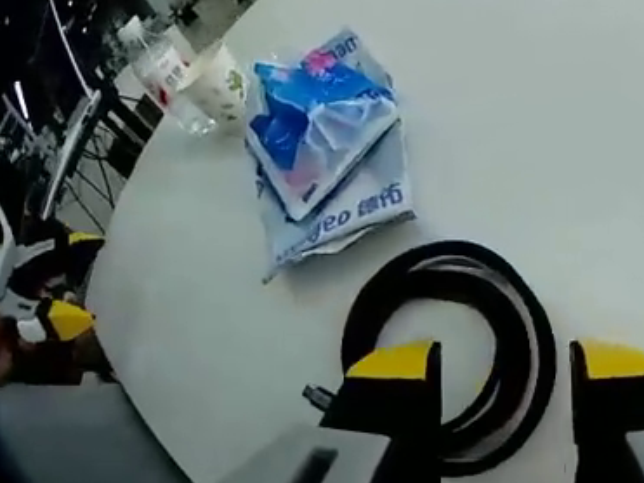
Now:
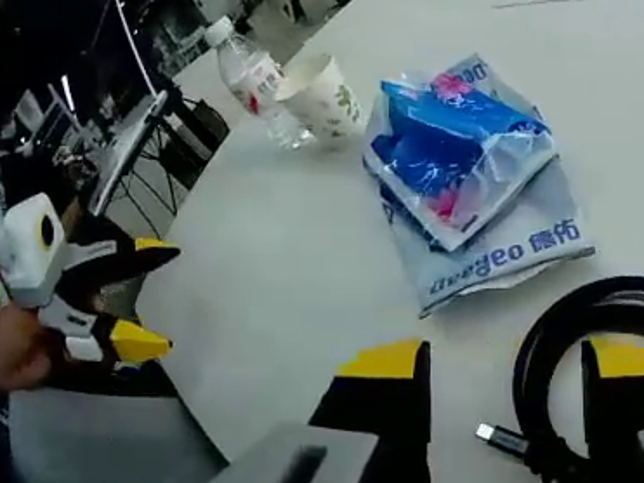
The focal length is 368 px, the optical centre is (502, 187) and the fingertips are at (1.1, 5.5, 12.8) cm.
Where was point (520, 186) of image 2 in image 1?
[360, 154]
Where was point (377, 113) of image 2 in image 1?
[253, 95]
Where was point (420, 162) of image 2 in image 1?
[284, 137]
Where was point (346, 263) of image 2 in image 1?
[228, 238]
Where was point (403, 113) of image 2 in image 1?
[269, 92]
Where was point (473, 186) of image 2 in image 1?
[307, 156]
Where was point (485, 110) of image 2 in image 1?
[343, 81]
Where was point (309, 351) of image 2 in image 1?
[207, 325]
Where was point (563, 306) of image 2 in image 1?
[387, 271]
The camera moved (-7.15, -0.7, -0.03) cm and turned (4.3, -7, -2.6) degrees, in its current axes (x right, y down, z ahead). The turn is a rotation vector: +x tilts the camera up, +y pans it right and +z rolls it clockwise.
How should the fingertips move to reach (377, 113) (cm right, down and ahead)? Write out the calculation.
Match in image 1: (253, 95)
Lens distortion: too large to triangulate
Estimated depth ≈ 27.9 cm
Right of the camera ≈ -10.0 cm
Down from the camera ≈ -5.9 cm
From the fingertips = (right, down, depth) - fingertips = (-10.0, -5.9, 27.9) - (1.1, 5.5, 12.8) = (-11.1, -11.4, 15.1) cm
Between the fingers? no
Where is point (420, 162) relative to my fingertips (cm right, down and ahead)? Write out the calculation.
Match in image 1: (284, 137)
Lens distortion: too large to triangulate
Estimated depth ≈ 25.7 cm
Right of the camera = (x - centre x) * depth / focal length = (420 - 502) * 25.7 / 368 = -5.7 cm
Down from the camera = (y - centre y) * depth / focal length = (162 - 187) * 25.7 / 368 = -1.7 cm
From the fingertips = (right, down, depth) - fingertips = (-5.7, -1.7, 25.7) - (1.1, 5.5, 12.8) = (-6.8, -7.2, 12.9) cm
Between the fingers? no
